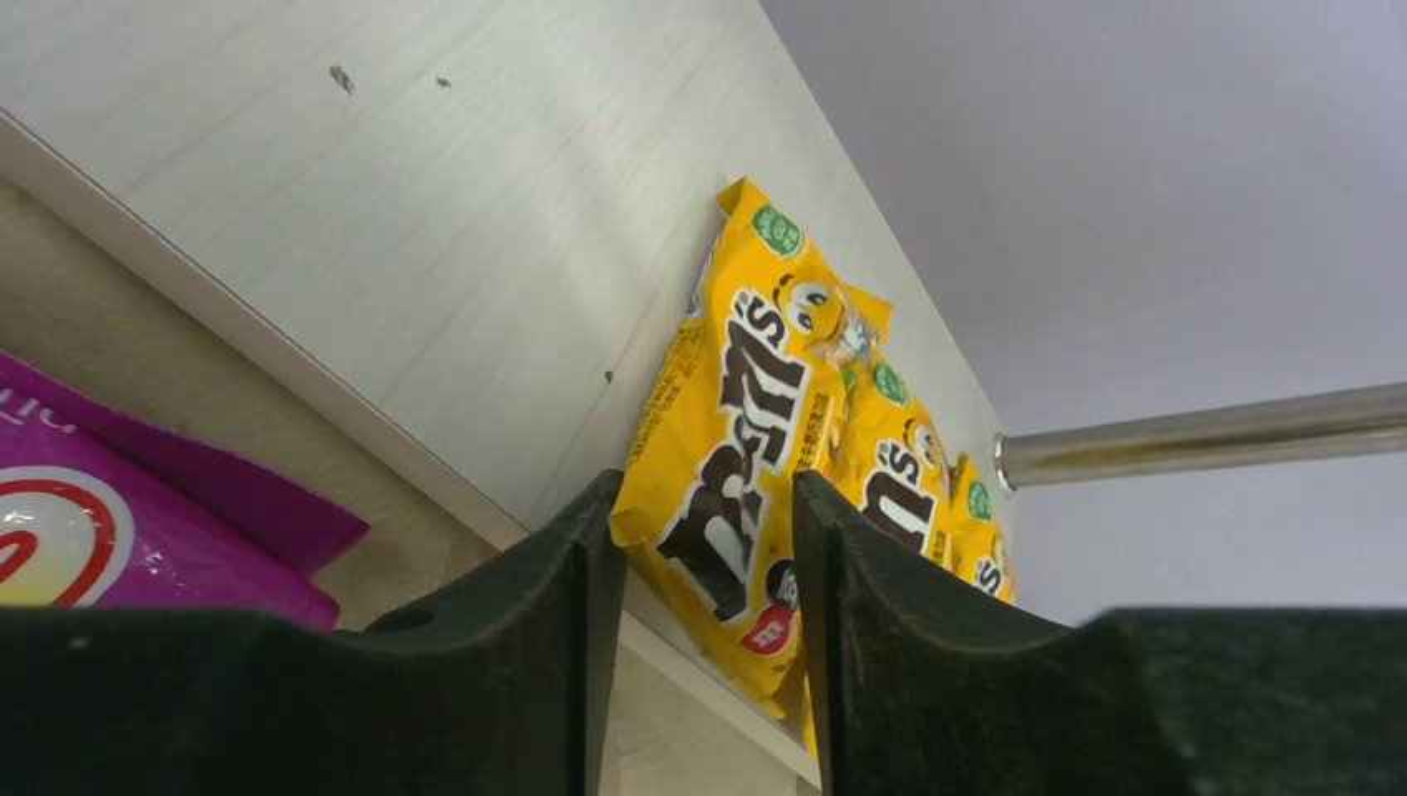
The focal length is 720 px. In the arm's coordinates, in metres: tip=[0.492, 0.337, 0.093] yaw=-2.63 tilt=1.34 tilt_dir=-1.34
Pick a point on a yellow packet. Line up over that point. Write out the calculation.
Yellow packet: at (730, 433)
Where the gripper would land: (709, 483)
Error right in the image ~ -0.001 m
Error up in the image ~ 0.010 m
Image right, in the arm's axes = (cos(yaw), sin(yaw)) = (cos(-2.63), sin(-2.63)) = (-0.872, -0.490)
Image up, in the arm's axes = (-sin(yaw), cos(yaw)) = (0.490, -0.872)
Move = error right * image right + error up * image up = -0.001 * (-0.872, -0.490) + 0.010 * (0.490, -0.872) = (0.006, -0.008) m
New position = tip + move = (0.492, 0.337) + (0.006, -0.008) = (0.498, 0.329) m
Distance to move = sqrt(0.006**2 + (-0.008)**2) = 0.010 m
Lined up before the move (within 0.02 m)? 0.010 < 0.02, so yes
